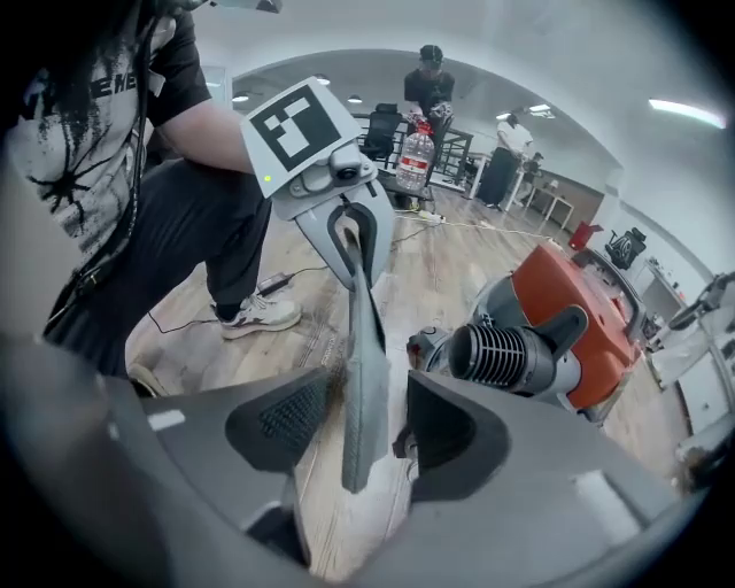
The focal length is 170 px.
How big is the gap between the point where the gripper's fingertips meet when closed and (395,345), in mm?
446

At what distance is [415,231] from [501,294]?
99.5 cm

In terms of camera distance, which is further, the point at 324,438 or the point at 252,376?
the point at 252,376

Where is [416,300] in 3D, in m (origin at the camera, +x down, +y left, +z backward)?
(0.056, -0.191, -0.668)

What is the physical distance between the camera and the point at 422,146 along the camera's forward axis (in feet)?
3.528

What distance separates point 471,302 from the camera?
0.692m

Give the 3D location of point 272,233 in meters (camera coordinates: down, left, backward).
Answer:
(-0.306, 0.554, -0.909)

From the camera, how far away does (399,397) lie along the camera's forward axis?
411mm

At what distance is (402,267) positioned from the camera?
811 mm

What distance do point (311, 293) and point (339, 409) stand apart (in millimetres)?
401

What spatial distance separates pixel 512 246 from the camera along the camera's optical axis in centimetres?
124.8

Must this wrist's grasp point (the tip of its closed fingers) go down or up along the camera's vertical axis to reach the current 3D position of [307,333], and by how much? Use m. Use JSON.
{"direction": "down", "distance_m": 0.093}

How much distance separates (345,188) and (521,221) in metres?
3.271

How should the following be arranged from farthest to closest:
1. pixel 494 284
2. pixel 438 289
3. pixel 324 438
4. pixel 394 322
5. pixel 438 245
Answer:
pixel 438 245 > pixel 438 289 > pixel 394 322 > pixel 324 438 > pixel 494 284

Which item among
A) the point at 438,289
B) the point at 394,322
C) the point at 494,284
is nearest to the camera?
the point at 494,284

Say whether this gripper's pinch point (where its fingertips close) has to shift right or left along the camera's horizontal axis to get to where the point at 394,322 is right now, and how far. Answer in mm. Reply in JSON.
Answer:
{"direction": "right", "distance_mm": 98}

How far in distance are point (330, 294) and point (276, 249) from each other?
421mm

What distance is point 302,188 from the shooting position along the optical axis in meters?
0.147

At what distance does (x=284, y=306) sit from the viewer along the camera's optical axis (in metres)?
0.512

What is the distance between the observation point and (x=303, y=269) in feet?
2.355

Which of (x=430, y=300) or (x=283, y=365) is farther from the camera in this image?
(x=430, y=300)

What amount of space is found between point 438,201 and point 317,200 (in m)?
2.065

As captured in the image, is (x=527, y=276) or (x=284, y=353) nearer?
(x=527, y=276)

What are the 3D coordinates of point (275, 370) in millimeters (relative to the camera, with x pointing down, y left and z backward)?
(230, 254, -411)

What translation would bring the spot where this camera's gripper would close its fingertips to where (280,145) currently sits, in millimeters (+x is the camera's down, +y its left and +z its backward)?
(-168, 64, -2)

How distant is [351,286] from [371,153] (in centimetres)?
254.6

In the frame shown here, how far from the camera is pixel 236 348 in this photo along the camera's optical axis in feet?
1.421
